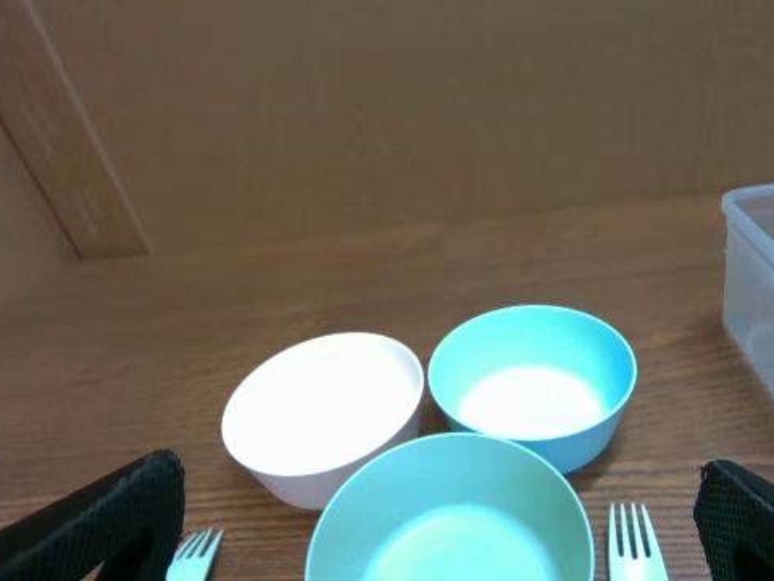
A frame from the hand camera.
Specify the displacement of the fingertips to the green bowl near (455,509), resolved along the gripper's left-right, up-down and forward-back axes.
Should be 6 mm right, 150 mm down and 125 mm forward.

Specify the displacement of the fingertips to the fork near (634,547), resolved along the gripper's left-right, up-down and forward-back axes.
Should be 91 mm right, 146 mm down and 98 mm forward.

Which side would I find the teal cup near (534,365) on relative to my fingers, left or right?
Should be right.

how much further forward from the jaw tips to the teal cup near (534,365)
Around 239 mm to go.

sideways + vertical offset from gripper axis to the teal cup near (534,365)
The alignment correction needed for the teal cup near (534,365) in the gripper's own frame is 63 mm right and 137 mm down.

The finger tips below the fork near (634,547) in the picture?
No.

